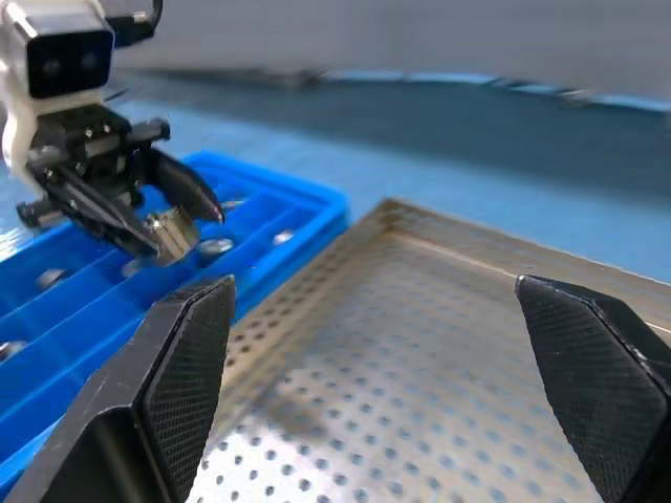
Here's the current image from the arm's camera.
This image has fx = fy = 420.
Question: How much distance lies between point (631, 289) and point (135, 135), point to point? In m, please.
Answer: roughly 0.345 metres

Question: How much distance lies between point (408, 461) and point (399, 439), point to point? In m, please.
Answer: roughly 0.014 metres

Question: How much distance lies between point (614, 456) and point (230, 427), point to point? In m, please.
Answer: roughly 0.248 metres

